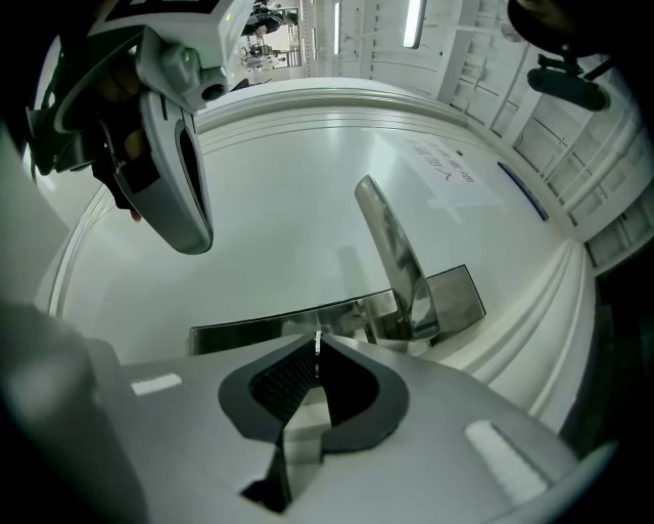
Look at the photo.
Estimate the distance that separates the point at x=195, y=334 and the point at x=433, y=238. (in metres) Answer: 0.306
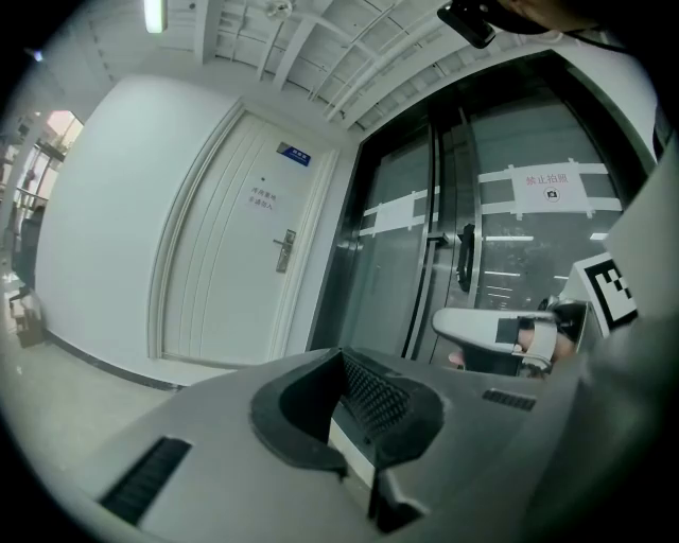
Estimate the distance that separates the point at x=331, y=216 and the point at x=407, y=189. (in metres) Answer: 0.667
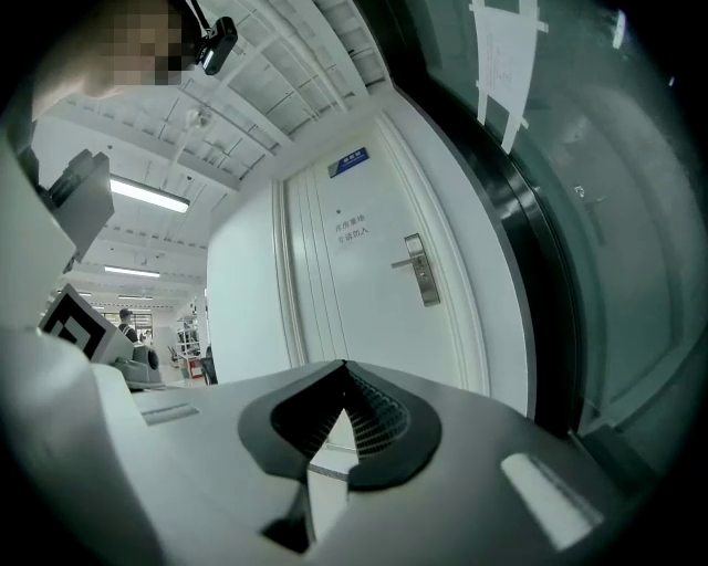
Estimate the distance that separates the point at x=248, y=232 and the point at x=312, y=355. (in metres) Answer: 1.218
